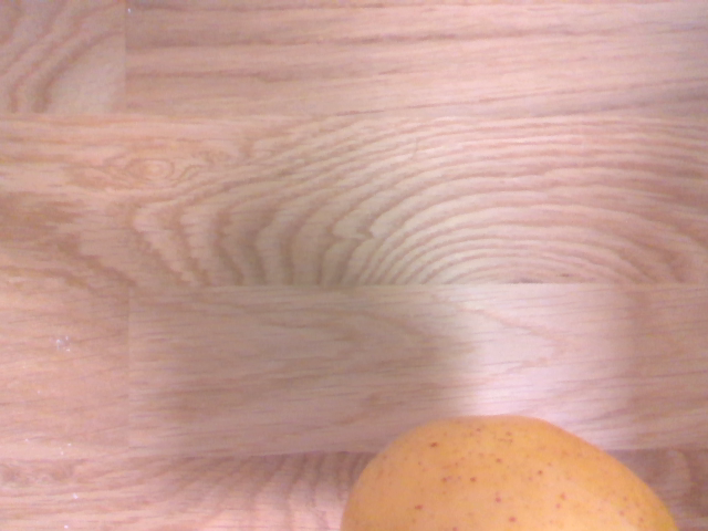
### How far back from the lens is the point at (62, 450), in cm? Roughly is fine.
21 centimeters

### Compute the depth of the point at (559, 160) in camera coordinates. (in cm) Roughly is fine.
21 centimeters

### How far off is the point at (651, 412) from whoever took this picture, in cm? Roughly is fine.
21 centimeters

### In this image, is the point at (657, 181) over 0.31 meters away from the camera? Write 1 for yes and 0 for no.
0

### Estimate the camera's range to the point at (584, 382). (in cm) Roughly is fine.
21 centimeters

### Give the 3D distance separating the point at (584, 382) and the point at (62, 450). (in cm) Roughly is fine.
17 centimeters

